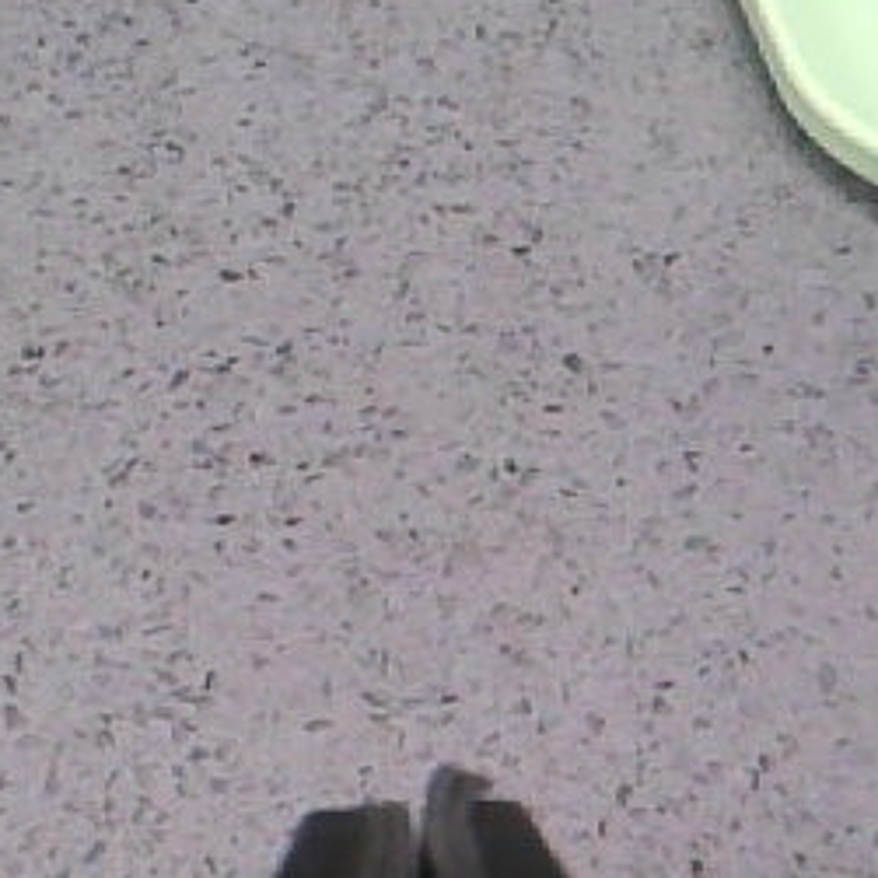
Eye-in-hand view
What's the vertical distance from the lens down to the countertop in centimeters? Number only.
19.8
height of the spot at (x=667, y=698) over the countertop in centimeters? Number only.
0.0
